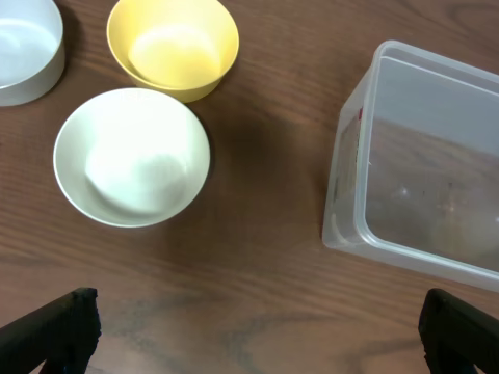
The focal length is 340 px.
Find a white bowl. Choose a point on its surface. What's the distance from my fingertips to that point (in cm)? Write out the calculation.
Where the fingertips would meet: at (251, 307), depth: about 9.5 cm
White bowl: at (131, 149), depth: about 31.2 cm
Ahead = object depth - fingertip depth = 31.2 - 9.5 = 21.7 cm
Right of the fingertips: about -11.3 cm
Down from the fingertips: about -7.0 cm
Total distance = sqrt(ahead^2 + right^2 + down^2) = sqrt(21.7^2 + (-11.3)^2 + (-7.0)^2) = 25.4 cm
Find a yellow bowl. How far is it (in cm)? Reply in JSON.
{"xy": [173, 36], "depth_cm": 35.9}
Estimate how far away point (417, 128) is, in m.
0.391
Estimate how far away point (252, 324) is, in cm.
29.6
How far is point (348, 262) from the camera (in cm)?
33.1
